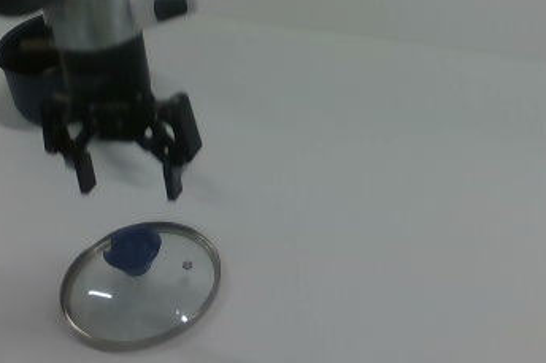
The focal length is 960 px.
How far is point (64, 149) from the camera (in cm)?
91.4
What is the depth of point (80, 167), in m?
0.914
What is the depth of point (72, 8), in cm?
79.5
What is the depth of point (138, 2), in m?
0.817
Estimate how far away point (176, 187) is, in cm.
89.3
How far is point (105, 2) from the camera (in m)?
0.797
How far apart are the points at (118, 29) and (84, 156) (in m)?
0.168
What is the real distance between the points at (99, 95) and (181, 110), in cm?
7.4
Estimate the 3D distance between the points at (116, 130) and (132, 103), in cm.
3.6
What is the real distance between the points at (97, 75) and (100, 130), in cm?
7.8
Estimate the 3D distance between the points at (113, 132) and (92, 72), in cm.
7.8
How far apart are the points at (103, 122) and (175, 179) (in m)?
0.084
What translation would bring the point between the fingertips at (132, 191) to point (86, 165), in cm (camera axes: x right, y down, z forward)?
-4.5, -2.4, 0.3
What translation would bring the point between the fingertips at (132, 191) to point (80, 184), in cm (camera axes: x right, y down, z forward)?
-5.0, -0.6, 0.2
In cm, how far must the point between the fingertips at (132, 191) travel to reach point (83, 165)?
5.3
